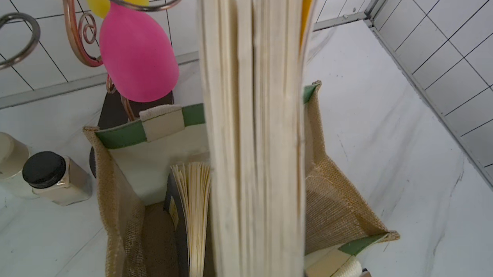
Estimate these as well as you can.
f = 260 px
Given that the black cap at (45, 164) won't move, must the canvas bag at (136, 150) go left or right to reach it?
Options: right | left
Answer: left
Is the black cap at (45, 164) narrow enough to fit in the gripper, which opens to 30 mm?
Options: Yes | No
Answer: No
